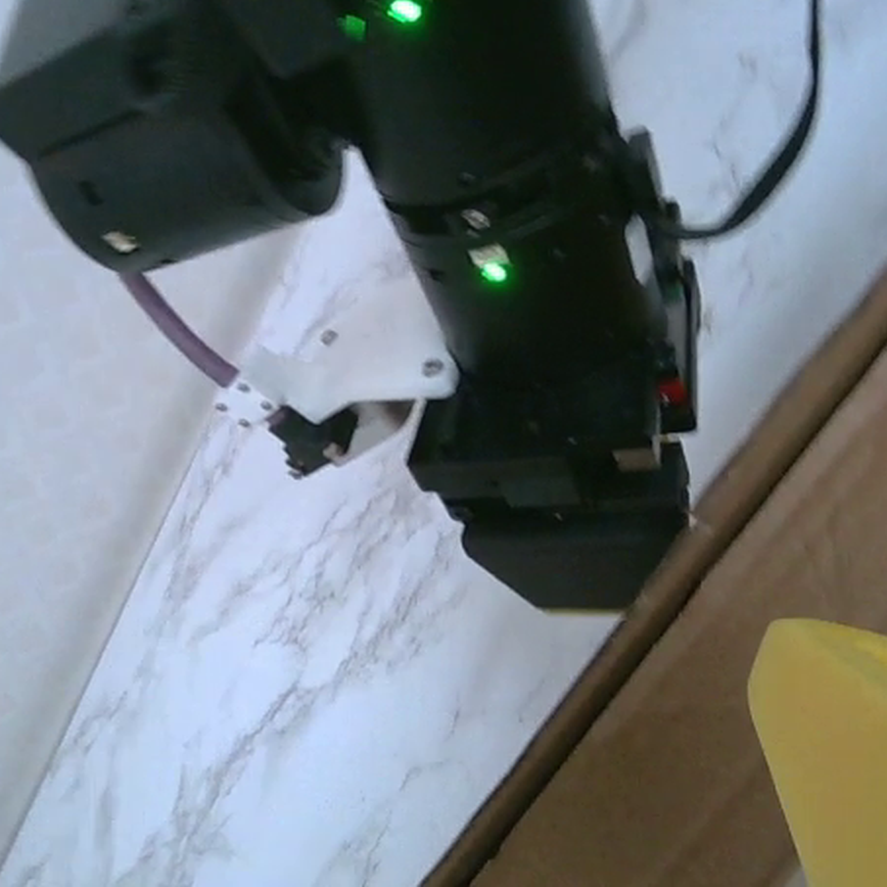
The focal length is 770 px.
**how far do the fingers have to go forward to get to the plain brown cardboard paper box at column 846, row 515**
0.067m.

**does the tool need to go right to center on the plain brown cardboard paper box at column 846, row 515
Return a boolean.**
True

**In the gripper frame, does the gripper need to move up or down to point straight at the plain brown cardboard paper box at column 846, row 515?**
Down.

